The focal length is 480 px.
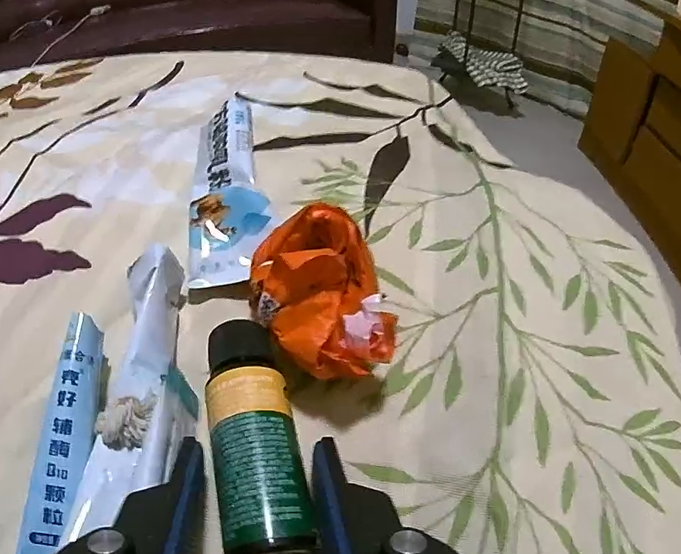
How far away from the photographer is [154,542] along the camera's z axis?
0.07m

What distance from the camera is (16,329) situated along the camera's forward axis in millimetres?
148

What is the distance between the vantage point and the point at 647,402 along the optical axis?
0.15m

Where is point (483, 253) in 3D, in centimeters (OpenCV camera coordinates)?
(6.2, -1.1, 20.1)

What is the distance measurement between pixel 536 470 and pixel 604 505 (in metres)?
0.03

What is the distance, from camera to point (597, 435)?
0.14m

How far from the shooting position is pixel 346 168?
0.794 ft

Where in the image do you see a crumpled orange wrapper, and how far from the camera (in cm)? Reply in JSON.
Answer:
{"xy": [321, 292], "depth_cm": 13.8}

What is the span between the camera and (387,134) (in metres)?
0.30

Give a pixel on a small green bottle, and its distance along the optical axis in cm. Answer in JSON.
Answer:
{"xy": [259, 454], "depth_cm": 10.7}

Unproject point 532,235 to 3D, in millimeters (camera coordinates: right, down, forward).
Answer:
(92, -22, 215)

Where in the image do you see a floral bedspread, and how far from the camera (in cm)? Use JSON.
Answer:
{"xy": [490, 376], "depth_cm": 15.4}

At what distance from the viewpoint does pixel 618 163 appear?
145.8 centimetres

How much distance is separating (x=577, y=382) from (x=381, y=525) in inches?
4.19

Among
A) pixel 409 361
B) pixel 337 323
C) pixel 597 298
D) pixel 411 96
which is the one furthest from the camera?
pixel 411 96

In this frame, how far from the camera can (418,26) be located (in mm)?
2102

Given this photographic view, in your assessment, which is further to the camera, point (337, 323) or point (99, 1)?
point (99, 1)

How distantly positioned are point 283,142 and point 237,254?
4.51 inches

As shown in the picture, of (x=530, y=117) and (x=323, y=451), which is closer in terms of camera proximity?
(x=323, y=451)

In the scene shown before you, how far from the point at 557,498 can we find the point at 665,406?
0.07m
